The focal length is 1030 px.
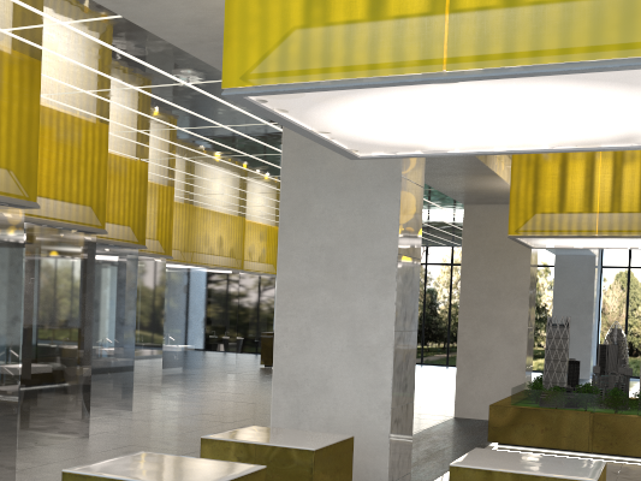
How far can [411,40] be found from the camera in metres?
7.19

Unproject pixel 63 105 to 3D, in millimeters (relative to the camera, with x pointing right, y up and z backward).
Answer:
(-4288, 2329, -17164)

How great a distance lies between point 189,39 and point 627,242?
44.6ft

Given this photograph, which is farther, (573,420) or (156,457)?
(573,420)

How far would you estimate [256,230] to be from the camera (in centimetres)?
4114

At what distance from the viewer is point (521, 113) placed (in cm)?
844

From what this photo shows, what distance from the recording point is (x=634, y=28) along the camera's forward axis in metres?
6.81

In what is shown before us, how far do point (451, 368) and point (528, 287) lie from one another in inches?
978

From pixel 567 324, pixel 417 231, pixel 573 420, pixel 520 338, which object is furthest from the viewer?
pixel 520 338

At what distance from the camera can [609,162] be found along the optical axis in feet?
69.0

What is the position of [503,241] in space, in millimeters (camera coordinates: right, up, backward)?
(4341, -70, -27346)

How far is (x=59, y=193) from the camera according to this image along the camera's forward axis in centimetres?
1742

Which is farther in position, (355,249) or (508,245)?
(508,245)

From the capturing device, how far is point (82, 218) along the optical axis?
1819cm

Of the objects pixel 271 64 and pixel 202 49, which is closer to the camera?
pixel 271 64

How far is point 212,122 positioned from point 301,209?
5.14m

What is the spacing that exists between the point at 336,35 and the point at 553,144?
10.8 ft

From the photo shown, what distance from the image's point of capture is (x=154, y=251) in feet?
92.4

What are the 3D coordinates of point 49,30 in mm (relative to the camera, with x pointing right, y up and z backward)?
(-3262, 2597, -12437)

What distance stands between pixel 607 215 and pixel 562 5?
14554 millimetres

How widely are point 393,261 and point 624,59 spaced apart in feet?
23.9

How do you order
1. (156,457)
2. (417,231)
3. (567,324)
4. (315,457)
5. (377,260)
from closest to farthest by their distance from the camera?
(156,457)
(315,457)
(377,260)
(417,231)
(567,324)

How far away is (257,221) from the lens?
4095 centimetres
